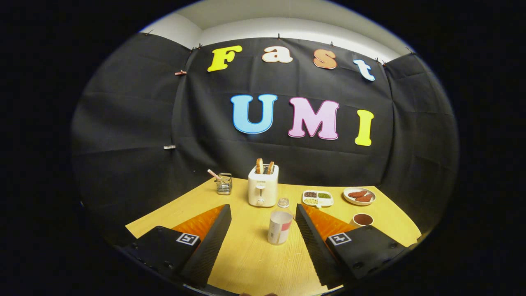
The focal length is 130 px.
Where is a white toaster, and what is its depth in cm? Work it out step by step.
Location: (261, 181)
Edges: (248, 186), (277, 186)
Size in the image = 277 - 248 = 29 px
Physical size: about 12.8 cm
Depth = focal length * physical size / size in the image = 130 * 12.8 / 29 = 57.4 cm
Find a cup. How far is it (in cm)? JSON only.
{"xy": [362, 219], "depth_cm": 31.3}
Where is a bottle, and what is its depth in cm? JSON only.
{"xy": [282, 216], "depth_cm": 31.0}
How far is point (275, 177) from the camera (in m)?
0.563
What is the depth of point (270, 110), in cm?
86.7
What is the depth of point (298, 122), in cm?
86.1
